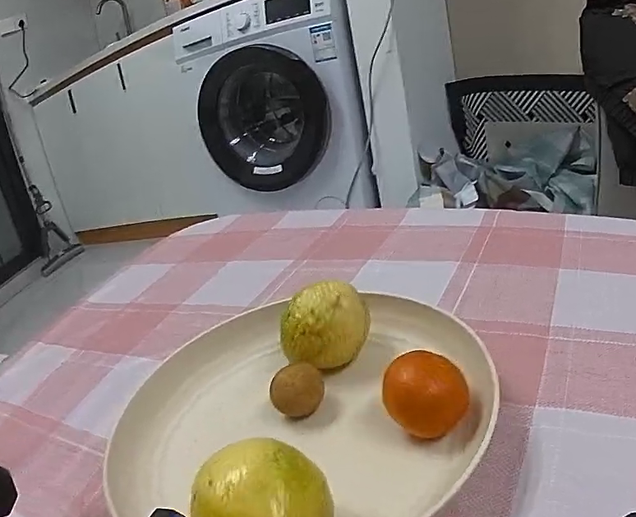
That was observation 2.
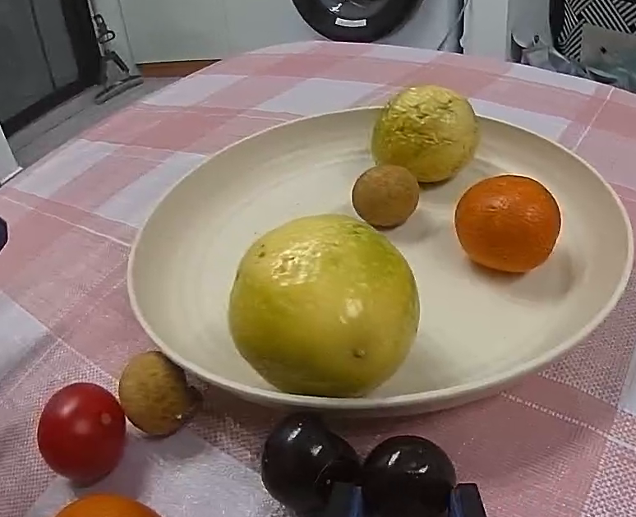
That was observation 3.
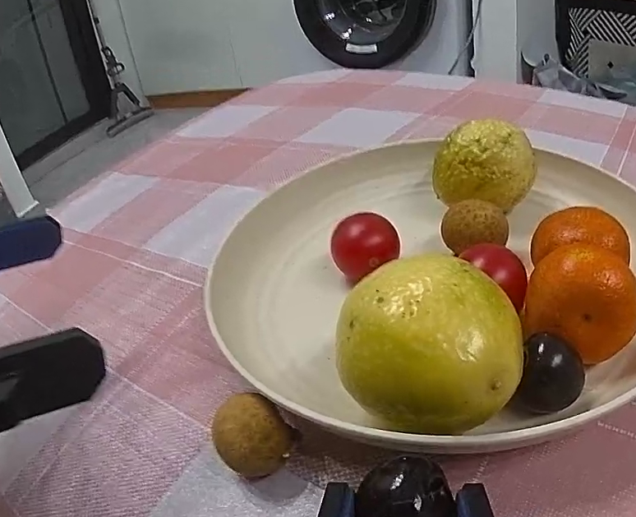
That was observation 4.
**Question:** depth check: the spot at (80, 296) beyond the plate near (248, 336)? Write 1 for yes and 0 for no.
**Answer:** 1

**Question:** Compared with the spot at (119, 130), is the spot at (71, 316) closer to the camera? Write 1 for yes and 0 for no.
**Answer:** 1

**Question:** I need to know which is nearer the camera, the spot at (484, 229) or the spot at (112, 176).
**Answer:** spot at (484, 229)

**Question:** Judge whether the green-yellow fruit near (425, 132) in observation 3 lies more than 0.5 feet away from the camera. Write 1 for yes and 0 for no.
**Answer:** 1

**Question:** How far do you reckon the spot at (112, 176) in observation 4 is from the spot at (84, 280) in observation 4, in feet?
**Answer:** 0.6

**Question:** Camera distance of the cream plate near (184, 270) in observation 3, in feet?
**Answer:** 0.7

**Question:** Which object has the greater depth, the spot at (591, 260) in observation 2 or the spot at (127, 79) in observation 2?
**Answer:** spot at (127, 79) in observation 2

